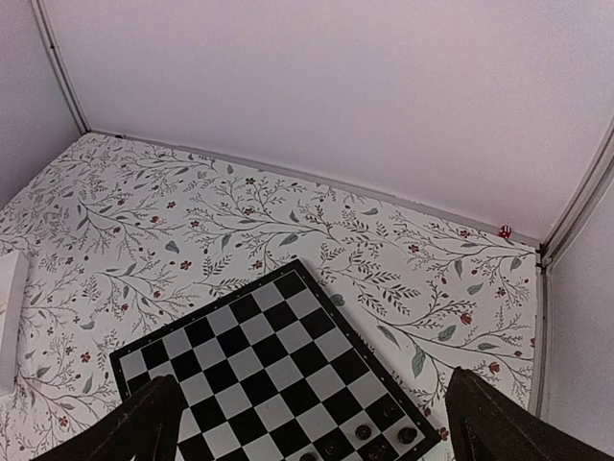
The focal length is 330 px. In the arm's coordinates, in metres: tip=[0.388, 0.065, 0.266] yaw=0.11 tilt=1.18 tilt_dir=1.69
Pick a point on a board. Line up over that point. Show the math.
Board: pixel (280, 379)
Spot straight below the gripper: (321, 448)
Offset right in the image ≈ -0.041 m
Offset up in the image ≈ 0.075 m
Image right, in the arm's axes = (cos(yaw), sin(yaw)) = (cos(0.11), sin(0.11)) = (0.994, 0.110)
Image up, in the arm's axes = (-sin(yaw), cos(yaw)) = (-0.110, 0.994)
Move = offset right · image right + offset up · image up = -0.041 · (0.994, 0.110) + 0.075 · (-0.110, 0.994) = (-0.049, 0.070) m
New position = tip + move = (0.388, 0.065) + (-0.049, 0.070) = (0.339, 0.135) m
Distance to move = √((-0.049)² + 0.070²) = 0.085 m
Already lined up (within 0.02 m)? 0.085 ≥ 0.02, so no
